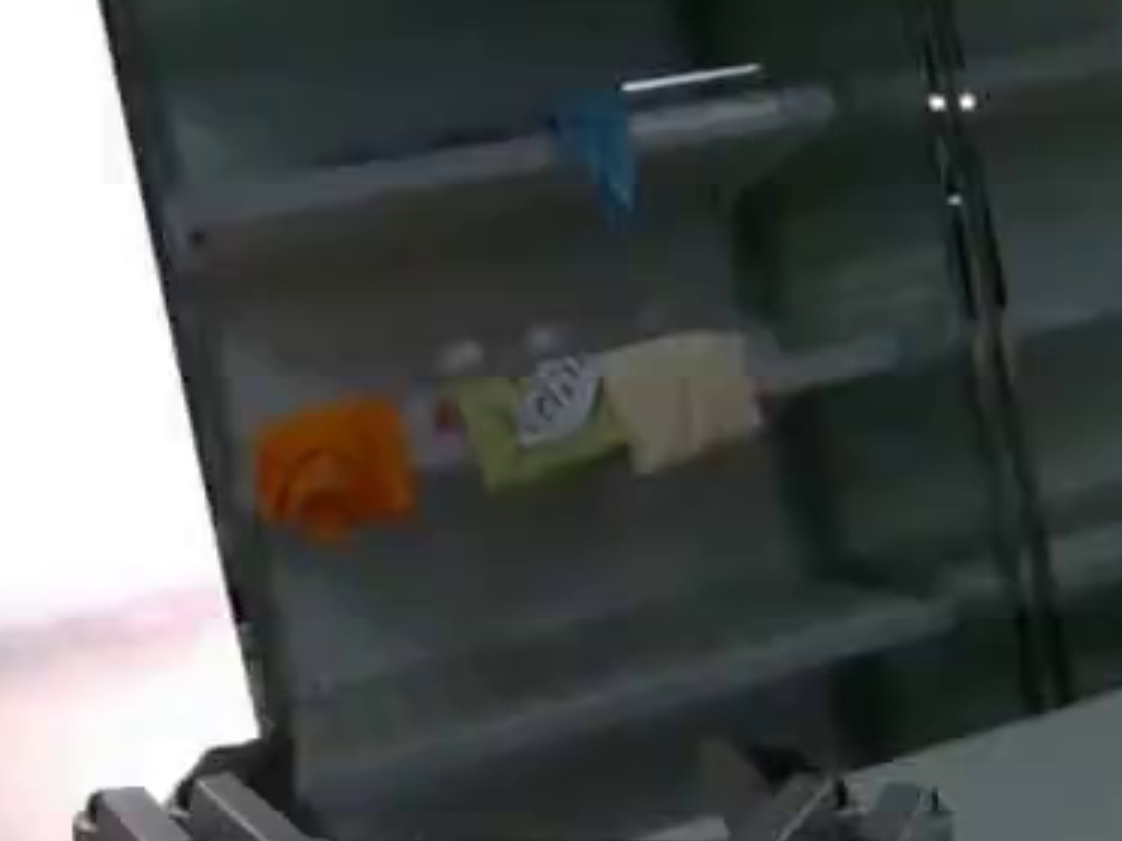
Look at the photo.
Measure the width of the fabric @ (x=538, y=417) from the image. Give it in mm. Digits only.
124
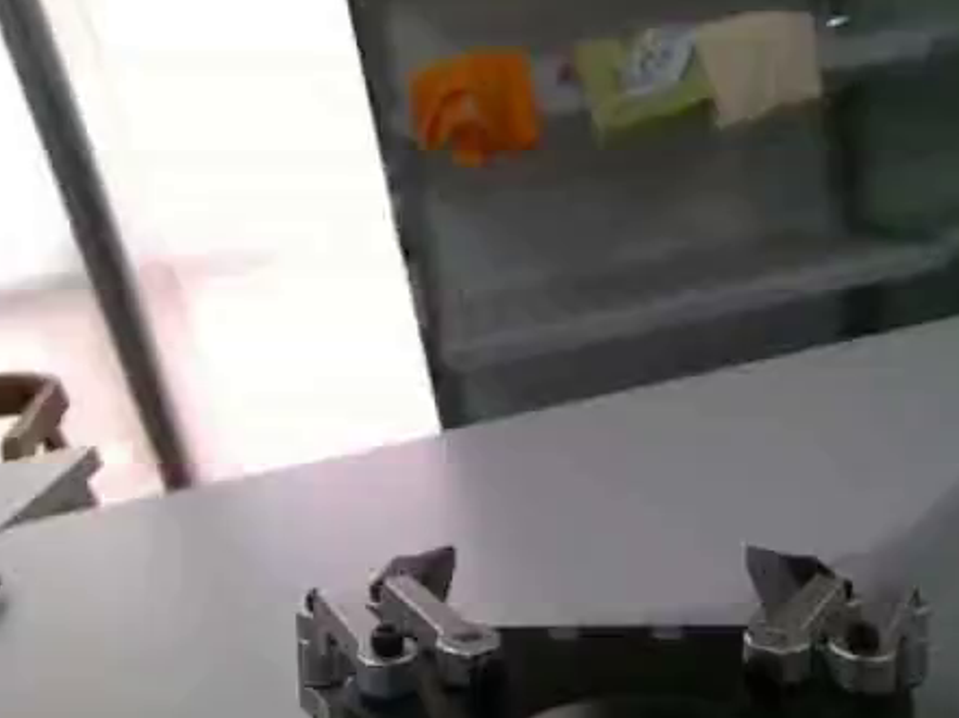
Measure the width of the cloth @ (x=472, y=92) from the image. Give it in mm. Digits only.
182
